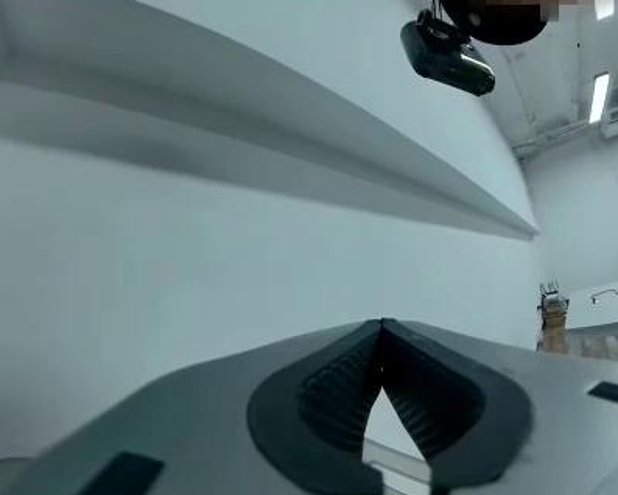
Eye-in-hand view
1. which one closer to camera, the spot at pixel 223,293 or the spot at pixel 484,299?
The spot at pixel 223,293
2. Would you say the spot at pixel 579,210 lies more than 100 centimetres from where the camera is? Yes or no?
Yes
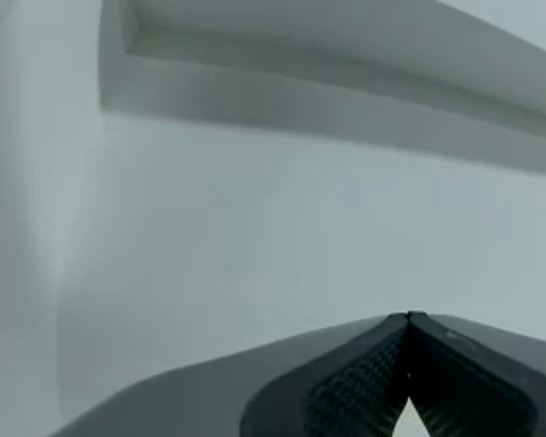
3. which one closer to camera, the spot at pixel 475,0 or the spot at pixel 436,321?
The spot at pixel 436,321
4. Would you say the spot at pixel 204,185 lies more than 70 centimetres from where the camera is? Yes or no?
No
